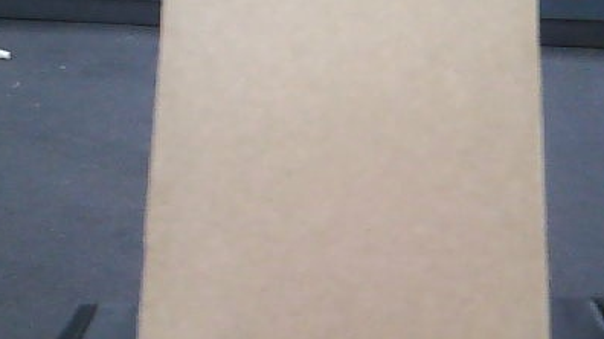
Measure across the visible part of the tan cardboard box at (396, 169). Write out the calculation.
Physical span ≈ 4.5 cm
Edge pixels: (150, 169), (543, 169)
Span in the image = 543 - 150 = 393 px
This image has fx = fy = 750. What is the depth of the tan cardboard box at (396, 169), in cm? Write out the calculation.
Depth = focal length × physical span / span in the image = 750 × 4.5 / 393 = 8.6 cm
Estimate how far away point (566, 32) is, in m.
1.06
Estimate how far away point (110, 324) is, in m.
0.10
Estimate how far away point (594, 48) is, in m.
1.06
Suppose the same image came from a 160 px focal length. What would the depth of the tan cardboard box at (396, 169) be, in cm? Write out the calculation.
Depth = focal length × physical span / span in the image = 160 × 4.5 / 393 = 1.8 cm
